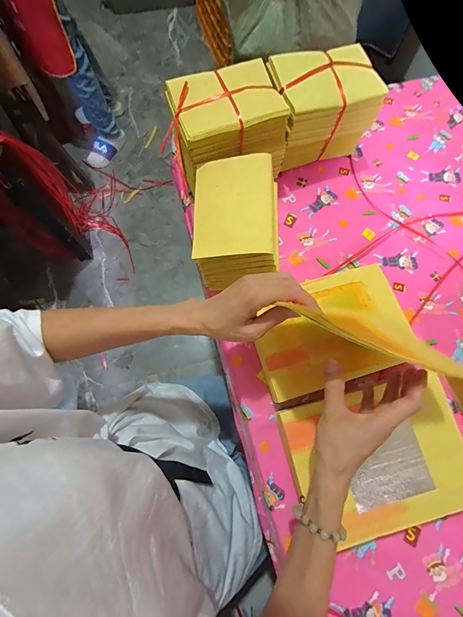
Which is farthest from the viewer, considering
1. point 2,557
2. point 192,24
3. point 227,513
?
point 192,24

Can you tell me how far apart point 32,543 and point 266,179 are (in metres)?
0.44

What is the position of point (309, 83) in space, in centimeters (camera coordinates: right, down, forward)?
(12.2, -35.2, 46.6)

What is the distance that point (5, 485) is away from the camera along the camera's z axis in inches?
7.79

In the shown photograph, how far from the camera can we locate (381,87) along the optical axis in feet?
1.58

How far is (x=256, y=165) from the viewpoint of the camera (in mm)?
431

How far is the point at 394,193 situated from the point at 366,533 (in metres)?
0.55

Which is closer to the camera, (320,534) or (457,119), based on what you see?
(320,534)

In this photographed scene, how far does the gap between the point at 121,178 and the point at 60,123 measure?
407mm

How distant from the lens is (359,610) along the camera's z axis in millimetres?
369

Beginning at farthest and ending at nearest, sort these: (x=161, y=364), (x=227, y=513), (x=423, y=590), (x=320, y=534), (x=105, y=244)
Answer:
(x=105, y=244), (x=161, y=364), (x=227, y=513), (x=423, y=590), (x=320, y=534)

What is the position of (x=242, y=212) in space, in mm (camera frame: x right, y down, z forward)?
(16, -135, 421)

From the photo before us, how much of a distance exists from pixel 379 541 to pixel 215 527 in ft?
0.77

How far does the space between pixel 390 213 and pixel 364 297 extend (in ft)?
0.65

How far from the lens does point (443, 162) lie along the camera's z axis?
584mm

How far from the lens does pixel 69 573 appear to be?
181 millimetres

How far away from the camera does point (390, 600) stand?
370 mm

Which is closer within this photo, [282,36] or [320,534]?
[320,534]

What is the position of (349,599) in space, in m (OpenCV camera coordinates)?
(0.147, 0.362, 0.371)

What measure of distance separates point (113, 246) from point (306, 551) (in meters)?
1.32

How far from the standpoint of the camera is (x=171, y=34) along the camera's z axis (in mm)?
1646

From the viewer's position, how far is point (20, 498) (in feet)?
0.64

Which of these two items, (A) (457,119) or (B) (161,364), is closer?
(A) (457,119)
